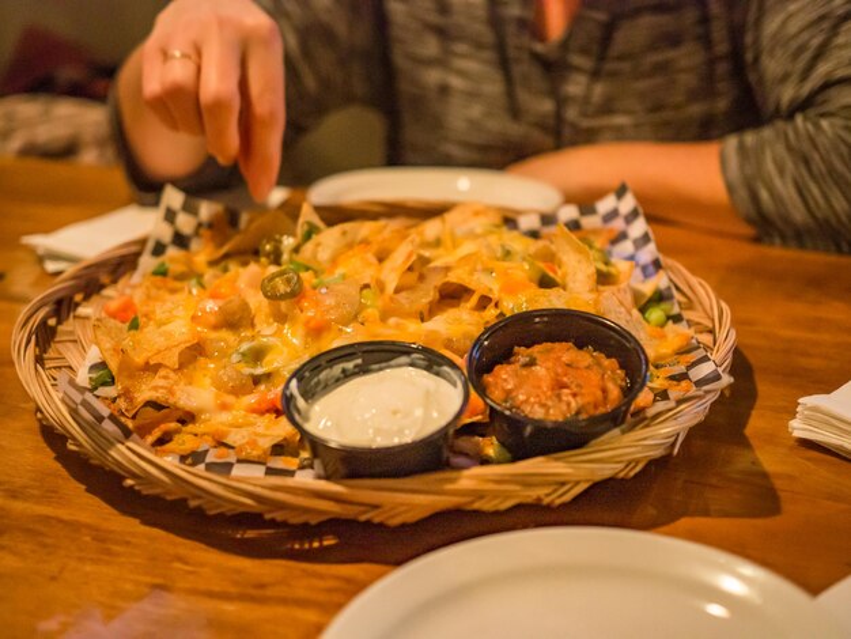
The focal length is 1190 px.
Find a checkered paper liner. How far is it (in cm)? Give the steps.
Position in the image: (205, 218)
Edges: (59, 381), (668, 278)
Apparent size = √((668 - 59)² + (381 - 278)²) = 618 px
True size ≈ 31.9 cm
Distance = focal length · true size / apparent size = 1190 · 31.9 / 618 = 61.4 cm
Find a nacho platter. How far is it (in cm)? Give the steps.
Position in the image: (384, 498)
Edges: (36, 400), (726, 378)
Apparent size = √((726 - 36)² + (400 - 378)²) = 690 px
True size ≈ 27.8 cm
Distance = focal length · true size / apparent size = 1190 · 27.8 / 690 = 47.9 cm
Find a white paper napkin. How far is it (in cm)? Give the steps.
Position in the image: (105, 233)
Edges: (23, 244), (290, 189)
Apparent size = √((290 - 23)² + (244 - 189)²) = 273 px
True size ≈ 15.6 cm
Distance = focal length · true size / apparent size = 1190 · 15.6 / 273 = 68.0 cm
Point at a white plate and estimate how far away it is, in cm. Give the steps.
Position in the image: (435, 188)
Edges: (313, 185), (560, 193)
Apparent size = √((560 - 313)² + (193 - 185)²) = 247 px
True size ≈ 15.3 cm
Distance = focal length · true size / apparent size = 1190 · 15.3 / 247 = 73.7 cm
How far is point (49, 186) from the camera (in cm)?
77.9
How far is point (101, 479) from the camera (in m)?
0.499
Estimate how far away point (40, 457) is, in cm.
51.2
